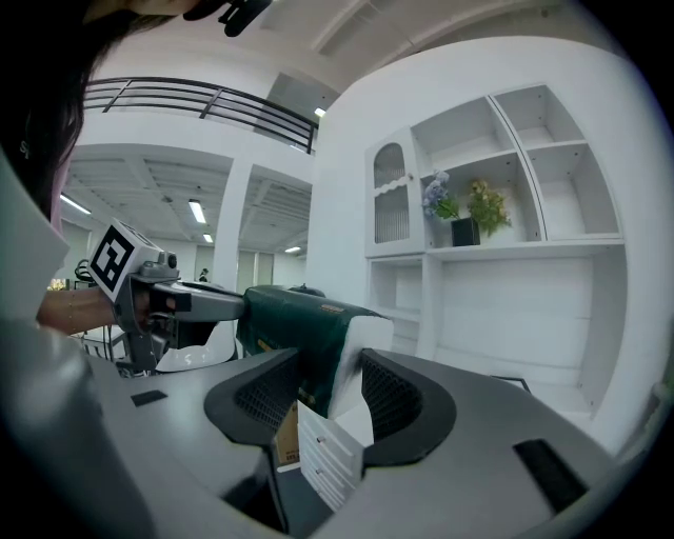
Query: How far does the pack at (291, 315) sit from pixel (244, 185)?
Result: ~71.5 inches
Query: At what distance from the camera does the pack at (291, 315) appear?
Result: ~4.6 inches
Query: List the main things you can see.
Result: Gripper jaws, dark green package, white shelves, flowers, black railing, ceiling lights
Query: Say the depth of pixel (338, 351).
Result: ~3.8 inches
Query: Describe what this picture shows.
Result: A wide-angle view from a gripper shows a dark green package held near its jaws, with another gripper device on the left and a white shelving unit with flowers on the right.
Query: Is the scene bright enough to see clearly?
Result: Yes, the room is well lit and most things are easy to see, though the corners of the image are dark.
